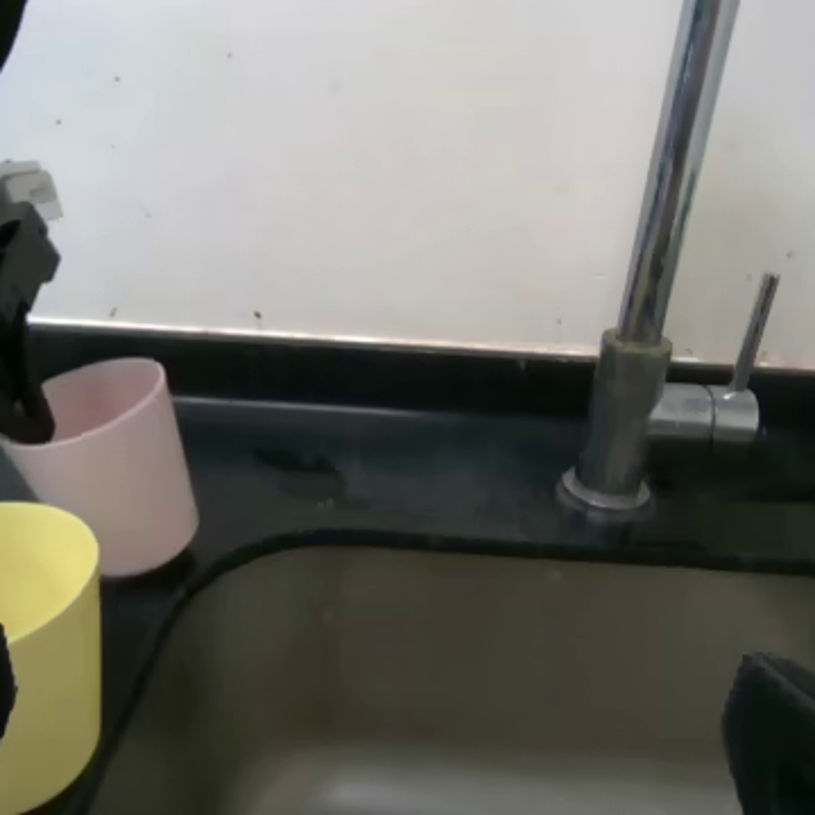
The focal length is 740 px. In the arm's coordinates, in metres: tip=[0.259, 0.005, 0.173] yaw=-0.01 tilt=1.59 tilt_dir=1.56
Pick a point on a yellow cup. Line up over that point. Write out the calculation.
Yellow cup: pixel (50, 668)
Spot straight below the gripper: below the picture
Gap right in the picture ≈ -0.098 m
Gap up in the picture ≈ 0.092 m
Picture right, in the arm's axes = (cos(yaw), sin(yaw)) = (cos(-0.01), sin(-0.01)) = (1.000, -0.010)
Picture up, in the arm's axes = (-sin(yaw), cos(yaw)) = (0.010, 1.000)
Move = gap right * picture right + gap up * picture up = -0.098 * (1.000, -0.010) + 0.092 * (0.010, 1.000) = (-0.097, 0.093) m
Goal = tip + move = (0.259, 0.005) + (-0.097, 0.093) = (0.162, 0.098) m
Distance to move = sqrt((-0.097)^2 + 0.093^2) = 0.134 m
Lined up to begin with (within 0.02 m)? 0.134 >= 0.02, so no
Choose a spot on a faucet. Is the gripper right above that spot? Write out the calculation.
Faucet: pixel (668, 250)
Spot straight below the gripper: below the picture
Gap right in the picture ≈ 0.144 m
Gap up in the picture ≈ 0.296 m
Picture right, in the arm's axes = (cos(yaw), sin(yaw)) = (cos(-0.01), sin(-0.01)) = (1.000, -0.010)
Picture up, in the arm's axes = (-sin(yaw), cos(yaw)) = (0.010, 1.000)
Move = gap right * picture right + gap up * picture up = 0.144 * (1.000, -0.010) + 0.296 * (0.010, 1.000) = (0.147, 0.295) m
Goal = tip + move = (0.259, 0.005) + (0.147, 0.295) = (0.406, 0.300) m
Distance to move = sqrt(0.147^2 + 0.295^2) = 0.330 m
Lined up (within 0.02 m)? 0.330 >= 0.02, so no
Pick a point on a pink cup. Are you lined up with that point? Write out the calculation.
Pink cup: pixel (112, 462)
Spot straight below the gripper: below the picture
Gap right in the picture ≈ -0.110 m
Gap up in the picture ≈ 0.193 m
Picture right, in the arm's axes = (cos(yaw), sin(yaw)) = (cos(-0.01), sin(-0.01)) = (1.000, -0.010)
Picture up, in the arm's axes = (-sin(yaw), cos(yaw)) = (0.010, 1.000)
Move = gap right * picture right + gap up * picture up = -0.110 * (1.000, -0.010) + 0.193 * (0.010, 1.000) = (-0.108, 0.194) m
Goal = tip + move = (0.259, 0.005) + (-0.108, 0.194) = (0.151, 0.199) m
Distance to move = sqrt((-0.108)^2 + 0.194^2) = 0.222 m
Lined up (within 0.02 m)? 0.222 >= 0.02, so no
